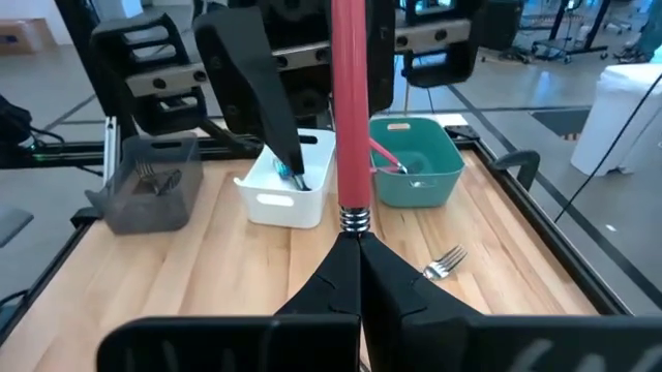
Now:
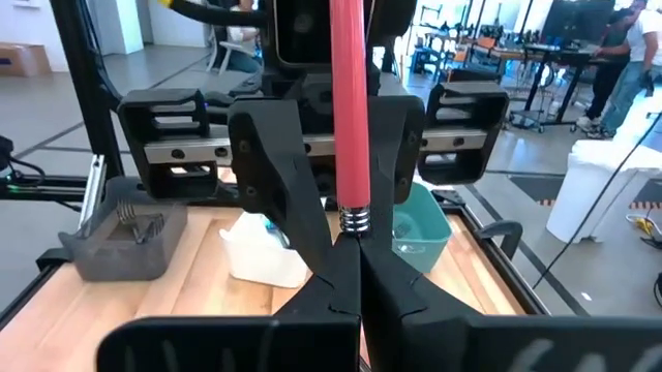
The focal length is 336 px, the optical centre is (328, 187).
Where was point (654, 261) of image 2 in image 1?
out of view
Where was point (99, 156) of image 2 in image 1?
[112, 118]
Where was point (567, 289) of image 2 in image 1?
[590, 222]
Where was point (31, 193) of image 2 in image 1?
[55, 160]
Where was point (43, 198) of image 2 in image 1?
[67, 164]
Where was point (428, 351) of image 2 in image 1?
on the gripper
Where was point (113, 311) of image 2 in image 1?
[144, 260]
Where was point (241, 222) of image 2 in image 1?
[254, 171]
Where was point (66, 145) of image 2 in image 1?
[84, 118]
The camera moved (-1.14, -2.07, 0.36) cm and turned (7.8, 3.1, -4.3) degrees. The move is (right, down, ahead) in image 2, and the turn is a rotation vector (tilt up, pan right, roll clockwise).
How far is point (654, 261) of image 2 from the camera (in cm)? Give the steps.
Match in image 1: out of view, so can't triangulate
Depth by eye ≈ 205.1 cm
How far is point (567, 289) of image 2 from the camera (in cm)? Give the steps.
Match in image 1: (590, 222)
Lens distortion: small
Corrected for the turn = (590, 222) rotated by (-7.8, -3.1, 4.3) degrees = (564, 286)
Shift in x = 564 - 567 = -3 px, too small to triangulate
Depth by eye ≈ 178.0 cm
